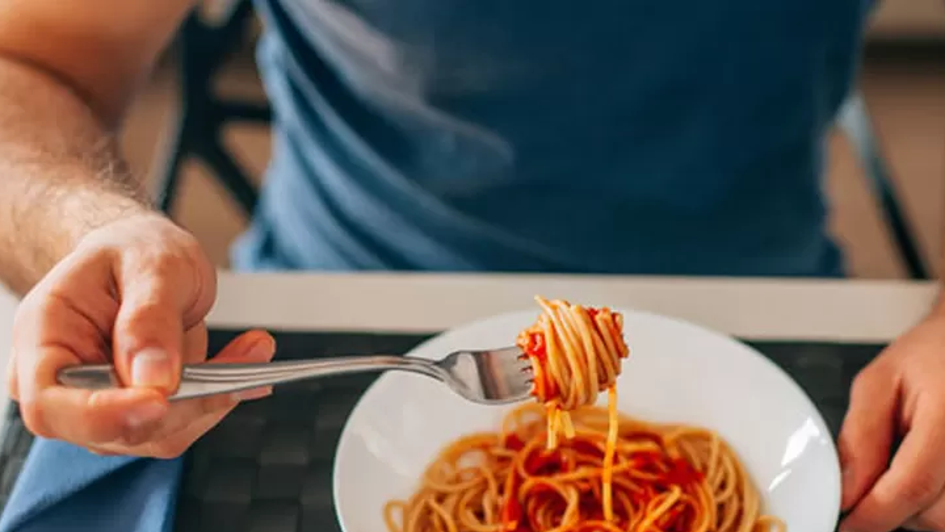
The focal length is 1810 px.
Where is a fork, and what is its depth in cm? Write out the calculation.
Position in the image: (448, 371)
Edge pixels: (58, 378), (530, 371)
Size in pixels = sqrt((530 - 58)^2 + (378 - 371)^2) = 472 px
True size ≈ 20.0 cm
Distance from the camera = focal length * true size / size in pixels = 1810 * 20.0 / 472 = 76.7 cm
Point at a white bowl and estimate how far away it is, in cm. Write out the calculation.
Position in the image: (645, 393)
Edge pixels: (334, 472), (834, 456)
Size in pixels = sqrt((834 - 334)^2 + (472 - 456)^2) = 500 px
True size ≈ 22.2 cm
Distance from the camera = focal length * true size / size in pixels = 1810 * 22.2 / 500 = 80.4 cm
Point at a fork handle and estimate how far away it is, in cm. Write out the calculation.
Position in the image: (252, 372)
Edge pixels: (61, 382), (436, 367)
Size in pixels = sqrt((436 - 61)^2 + (382 - 367)^2) = 375 px
True size ≈ 14.5 cm
Distance from the camera = focal length * true size / size in pixels = 1810 * 14.5 / 375 = 70.0 cm
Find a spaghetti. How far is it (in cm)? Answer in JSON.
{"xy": [586, 509], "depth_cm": 82.8}
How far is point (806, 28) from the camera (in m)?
0.963
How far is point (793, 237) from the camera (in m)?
1.050
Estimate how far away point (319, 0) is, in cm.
96.7
